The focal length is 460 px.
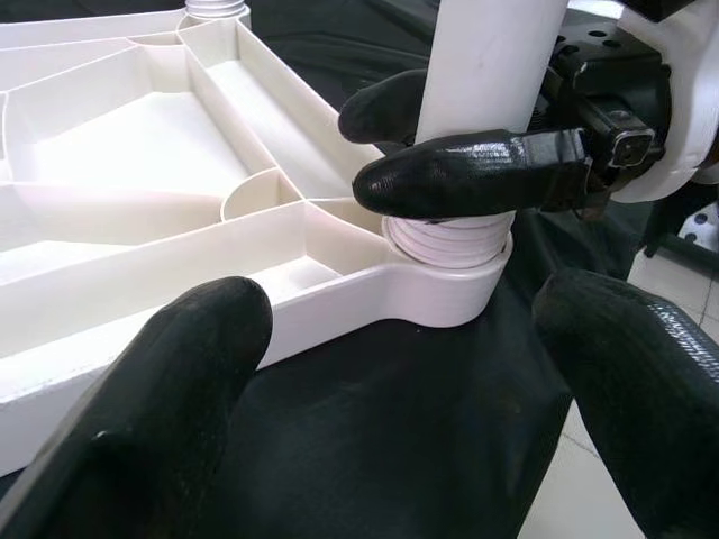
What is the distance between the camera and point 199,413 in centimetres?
6.6

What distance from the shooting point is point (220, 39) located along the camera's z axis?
343 mm

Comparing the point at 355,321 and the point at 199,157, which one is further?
the point at 199,157

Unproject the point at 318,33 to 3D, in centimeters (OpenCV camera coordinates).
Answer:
(-4.1, -21.3, 40.8)

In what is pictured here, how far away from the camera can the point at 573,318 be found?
0.085 m

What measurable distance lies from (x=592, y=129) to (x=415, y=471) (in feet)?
0.398

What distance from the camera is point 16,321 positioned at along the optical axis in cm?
15.5

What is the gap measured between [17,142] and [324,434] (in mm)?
221

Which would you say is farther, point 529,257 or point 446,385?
point 529,257

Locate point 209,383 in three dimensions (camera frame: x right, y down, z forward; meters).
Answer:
(-0.024, 0.017, 0.070)

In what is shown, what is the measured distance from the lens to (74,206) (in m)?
0.194

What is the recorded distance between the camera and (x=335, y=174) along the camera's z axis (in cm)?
26.1

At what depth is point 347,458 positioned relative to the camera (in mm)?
151

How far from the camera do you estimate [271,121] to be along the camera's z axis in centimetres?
29.7

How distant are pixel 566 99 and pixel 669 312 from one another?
99 mm

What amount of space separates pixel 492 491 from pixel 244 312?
0.110m

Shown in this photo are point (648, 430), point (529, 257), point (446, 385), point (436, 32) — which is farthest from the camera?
point (529, 257)

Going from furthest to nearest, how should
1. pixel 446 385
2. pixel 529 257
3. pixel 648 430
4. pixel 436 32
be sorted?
pixel 529 257
pixel 446 385
pixel 436 32
pixel 648 430

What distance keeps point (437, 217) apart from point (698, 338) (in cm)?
9.1

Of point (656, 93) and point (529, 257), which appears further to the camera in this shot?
point (529, 257)

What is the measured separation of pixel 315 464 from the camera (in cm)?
15.0

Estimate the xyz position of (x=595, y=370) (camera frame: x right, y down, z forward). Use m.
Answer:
(0.040, 0.017, 0.078)

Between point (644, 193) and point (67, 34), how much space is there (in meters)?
0.354
